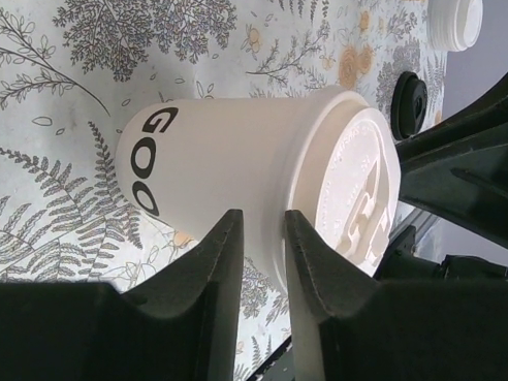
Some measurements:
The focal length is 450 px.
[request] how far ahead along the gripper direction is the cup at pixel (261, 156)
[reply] 0.9 in.
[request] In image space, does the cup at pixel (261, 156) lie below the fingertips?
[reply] No.
